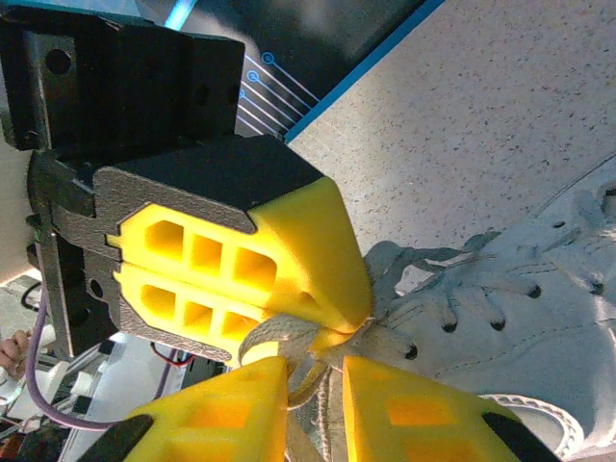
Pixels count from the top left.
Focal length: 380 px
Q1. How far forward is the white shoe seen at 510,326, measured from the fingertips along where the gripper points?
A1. 1.2 centimetres

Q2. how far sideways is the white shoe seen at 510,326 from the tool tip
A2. right: 5.3 centimetres

